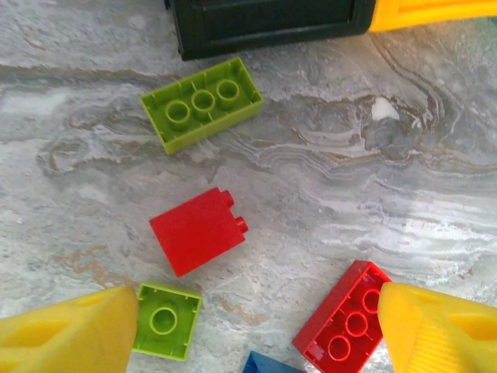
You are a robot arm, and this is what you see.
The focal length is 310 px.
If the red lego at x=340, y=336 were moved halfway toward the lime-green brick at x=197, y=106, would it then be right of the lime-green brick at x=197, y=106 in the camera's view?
Yes.

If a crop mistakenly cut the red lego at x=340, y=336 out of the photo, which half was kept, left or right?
Left.

